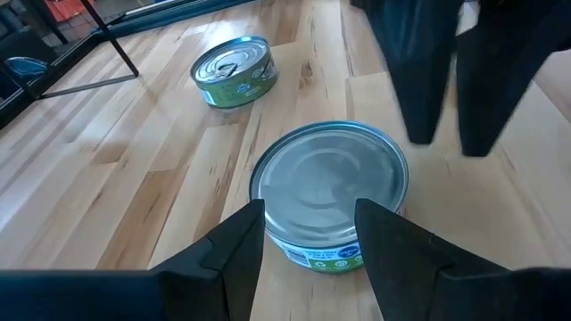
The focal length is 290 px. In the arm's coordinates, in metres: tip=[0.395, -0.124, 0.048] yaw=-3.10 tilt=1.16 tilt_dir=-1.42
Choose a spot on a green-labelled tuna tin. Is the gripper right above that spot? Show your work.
Green-labelled tuna tin: at (235, 70)
Going straight down, the gripper lands at: (328, 253)
Error right in the picture ≈ -0.067 m
Error up in the picture ≈ 0.193 m
Picture right, in the arm's axes = (cos(yaw), sin(yaw)) = (cos(-3.10), sin(-3.10)) = (-0.999, -0.042)
Picture up, in the arm's axes = (-sin(yaw), cos(yaw)) = (0.042, -0.999)
Move = error right · picture right + error up · picture up = -0.067 · (-0.999, -0.042) + 0.193 · (0.042, -0.999) = (0.075, -0.190) m
New position = tip + move = (0.395, -0.124) + (0.075, -0.190) = (0.470, -0.314) m
Length of the move = √(0.075² + (-0.190)²) = 0.204 m
Lined up (within 0.02 m)? 0.204 ≥ 0.02, so no
